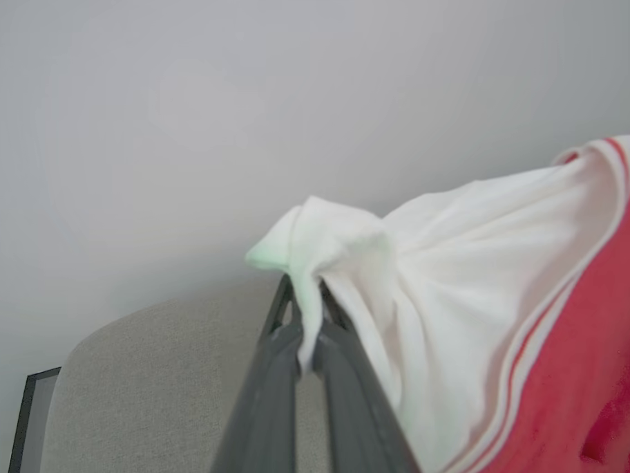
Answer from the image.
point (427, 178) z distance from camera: 0.530 m
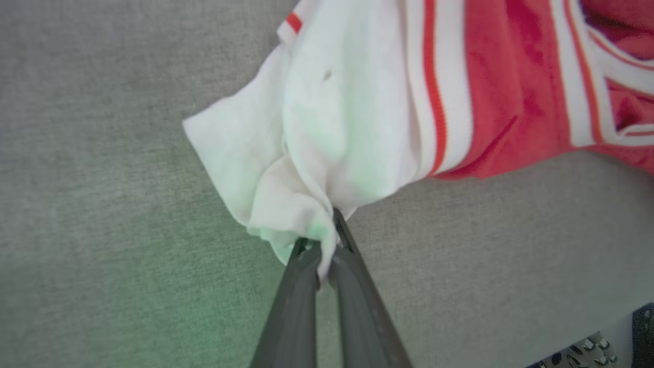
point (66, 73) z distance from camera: 0.083 m
